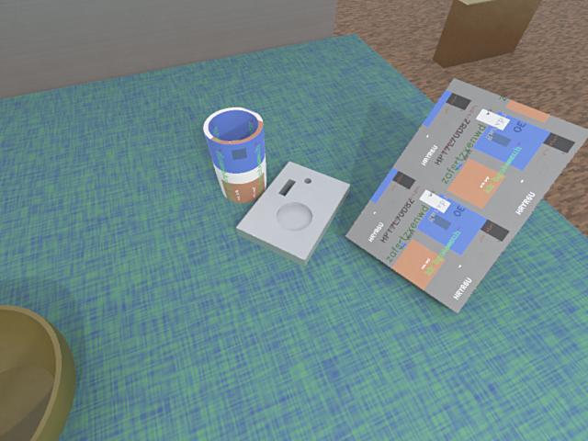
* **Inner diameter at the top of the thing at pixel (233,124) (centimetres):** 5.3
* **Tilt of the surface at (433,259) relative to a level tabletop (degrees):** 34
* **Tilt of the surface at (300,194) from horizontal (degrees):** 0
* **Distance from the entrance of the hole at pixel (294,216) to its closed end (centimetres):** 0.6
